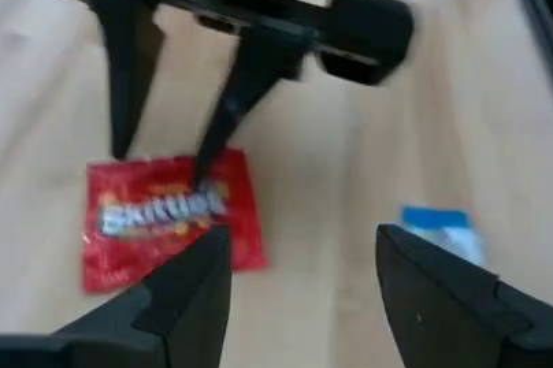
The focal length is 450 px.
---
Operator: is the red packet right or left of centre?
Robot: left
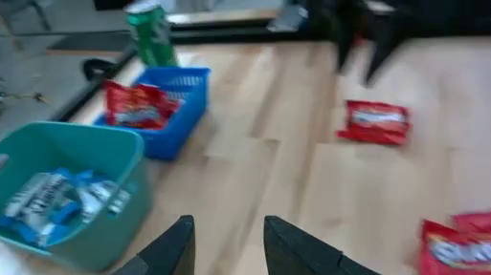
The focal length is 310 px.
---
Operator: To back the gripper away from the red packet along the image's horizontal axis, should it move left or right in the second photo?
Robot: left
